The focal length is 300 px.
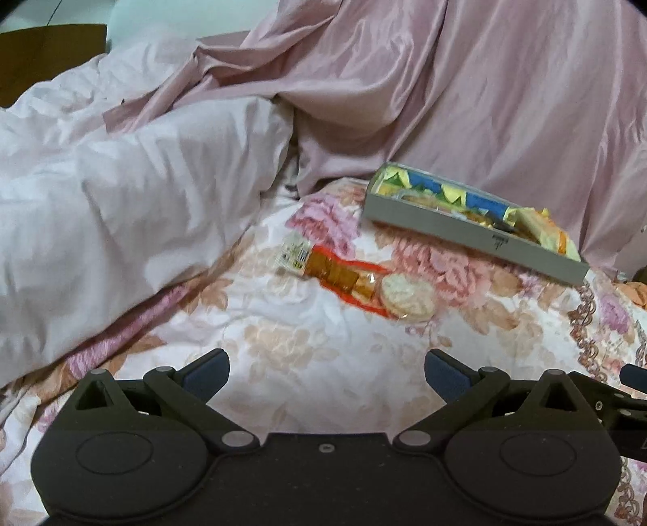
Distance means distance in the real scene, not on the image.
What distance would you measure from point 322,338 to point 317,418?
8.7cm

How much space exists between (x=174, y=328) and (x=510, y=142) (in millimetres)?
721

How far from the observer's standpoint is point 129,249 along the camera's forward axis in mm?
210

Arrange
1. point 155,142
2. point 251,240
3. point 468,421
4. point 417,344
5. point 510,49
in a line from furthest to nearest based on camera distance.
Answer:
point 510,49, point 251,240, point 417,344, point 155,142, point 468,421

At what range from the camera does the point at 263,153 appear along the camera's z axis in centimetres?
38.7

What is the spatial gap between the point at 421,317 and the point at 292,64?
1.746ft

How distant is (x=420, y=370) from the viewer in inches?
10.98

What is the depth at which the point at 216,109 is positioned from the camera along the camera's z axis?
11.75 inches

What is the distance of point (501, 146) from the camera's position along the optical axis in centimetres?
55.7

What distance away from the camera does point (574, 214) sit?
0.606m

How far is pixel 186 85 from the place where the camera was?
0.381 m

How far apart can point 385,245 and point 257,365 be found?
0.826ft

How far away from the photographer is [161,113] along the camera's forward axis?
1.137ft

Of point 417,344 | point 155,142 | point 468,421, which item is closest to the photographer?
point 468,421

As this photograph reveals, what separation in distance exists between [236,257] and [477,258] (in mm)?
325

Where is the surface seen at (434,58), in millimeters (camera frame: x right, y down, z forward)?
(209, -432, 448)

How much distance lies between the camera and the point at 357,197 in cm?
44.4

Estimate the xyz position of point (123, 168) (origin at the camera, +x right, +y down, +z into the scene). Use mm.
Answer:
(-167, -91, 193)

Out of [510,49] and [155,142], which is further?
[510,49]

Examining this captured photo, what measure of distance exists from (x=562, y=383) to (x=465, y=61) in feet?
2.440

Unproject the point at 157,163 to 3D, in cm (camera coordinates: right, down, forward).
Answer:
(-15.2, -10.4, 22.5)

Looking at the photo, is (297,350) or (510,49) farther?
(510,49)
